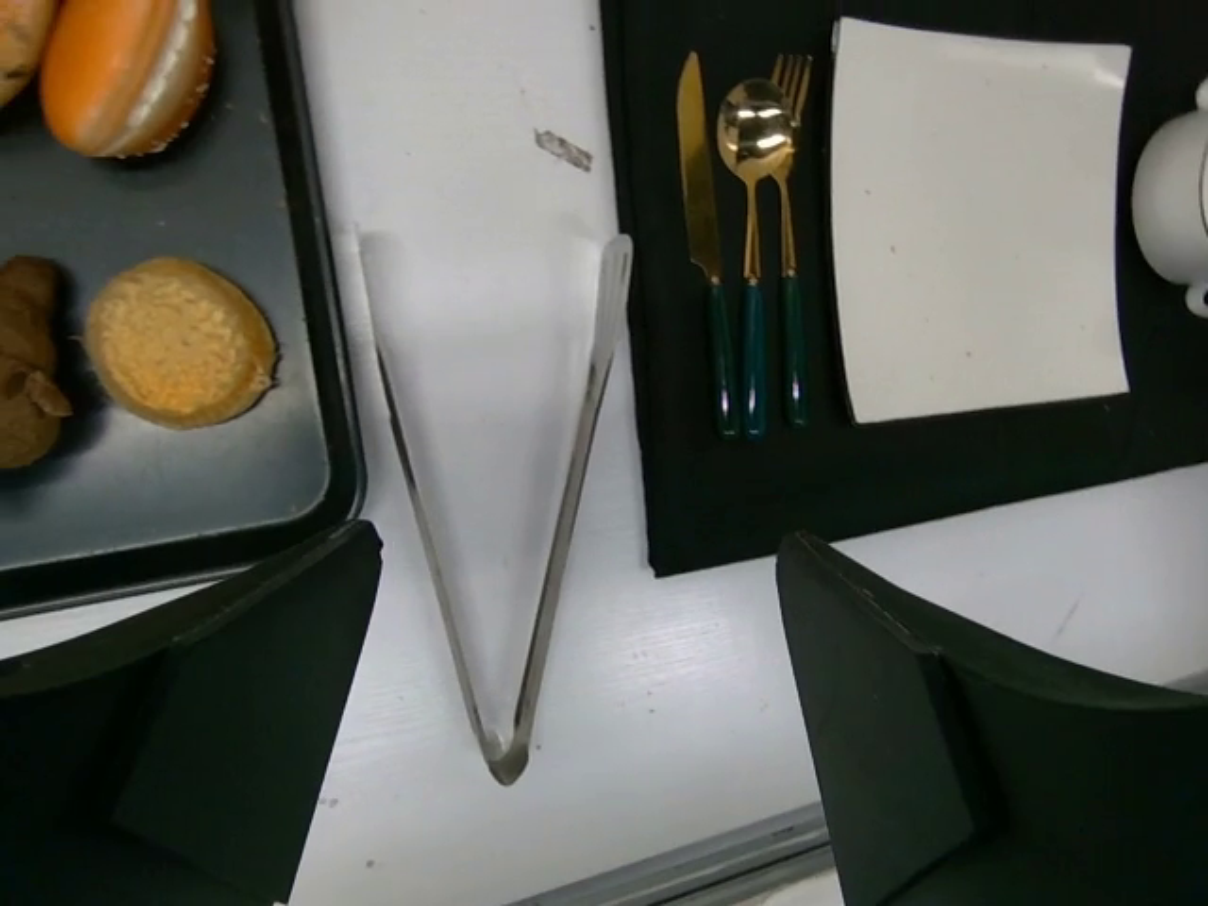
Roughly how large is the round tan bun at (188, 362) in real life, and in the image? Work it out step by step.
Actual size: about 6.5 cm
Edge pixels: (140, 264), (218, 421)
Size in the image = sqrt((218 - 140)^2 + (421 - 264)^2) = 175 px
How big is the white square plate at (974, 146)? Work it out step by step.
Actual size: about 20.9 cm
Edge pixels: (978, 409), (980, 39)
Size in the image = sqrt((980 - 978)^2 + (409 - 39)^2) = 370 px
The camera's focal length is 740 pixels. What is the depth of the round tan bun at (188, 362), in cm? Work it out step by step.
Distance from the camera = focal length * actual size / size in the image = 740 * 6.5 / 175 = 27.5 cm
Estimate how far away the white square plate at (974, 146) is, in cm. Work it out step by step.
Distance from the camera = focal length * actual size / size in the image = 740 * 20.9 / 370 = 41.8 cm
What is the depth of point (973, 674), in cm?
7.5
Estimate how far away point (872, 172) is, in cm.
40.0
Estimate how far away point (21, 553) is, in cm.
30.5
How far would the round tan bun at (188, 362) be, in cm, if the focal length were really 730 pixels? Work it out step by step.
Distance from the camera = focal length * actual size / size in the image = 730 * 6.5 / 175 = 27.1 cm
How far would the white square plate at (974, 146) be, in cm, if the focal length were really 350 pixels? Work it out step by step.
Distance from the camera = focal length * actual size / size in the image = 350 * 20.9 / 370 = 19.8 cm
